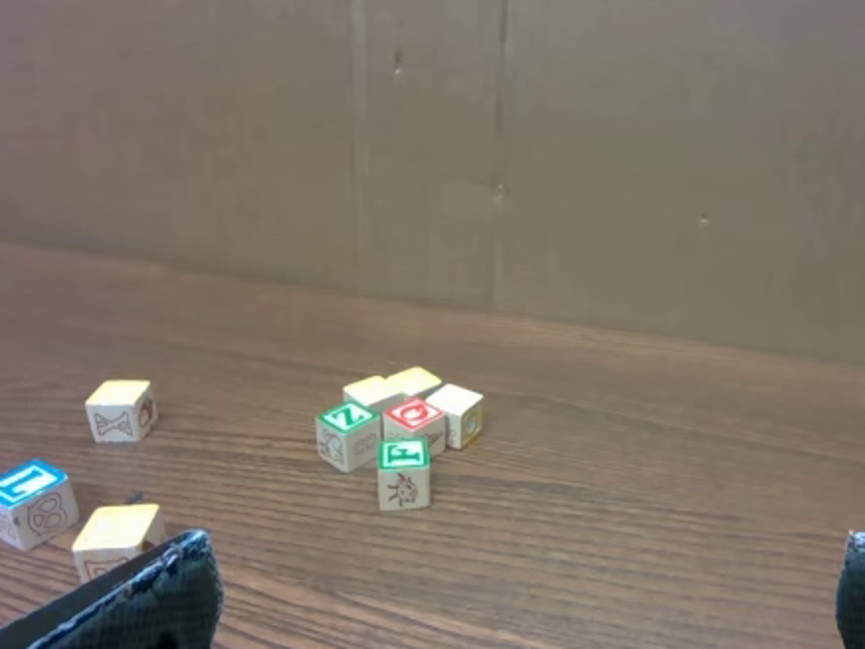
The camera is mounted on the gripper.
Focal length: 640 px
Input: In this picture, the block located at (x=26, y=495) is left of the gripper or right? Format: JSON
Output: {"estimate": "left"}
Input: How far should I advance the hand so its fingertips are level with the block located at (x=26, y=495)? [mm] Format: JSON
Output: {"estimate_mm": 194}
